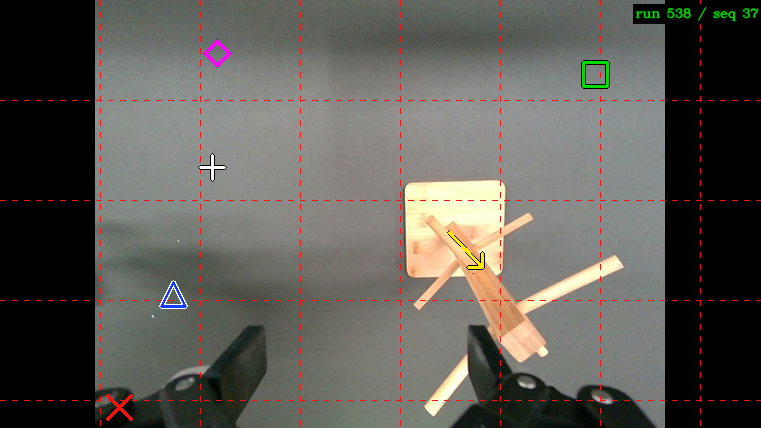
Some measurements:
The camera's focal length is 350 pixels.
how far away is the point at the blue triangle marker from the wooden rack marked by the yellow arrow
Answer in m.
0.555 m
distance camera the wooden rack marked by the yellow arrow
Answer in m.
0.355 m
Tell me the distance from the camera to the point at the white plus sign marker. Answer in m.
0.572 m
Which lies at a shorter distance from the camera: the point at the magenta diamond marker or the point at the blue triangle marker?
the point at the magenta diamond marker
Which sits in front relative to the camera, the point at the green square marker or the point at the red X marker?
the point at the red X marker
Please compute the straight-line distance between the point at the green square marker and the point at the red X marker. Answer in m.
0.645 m
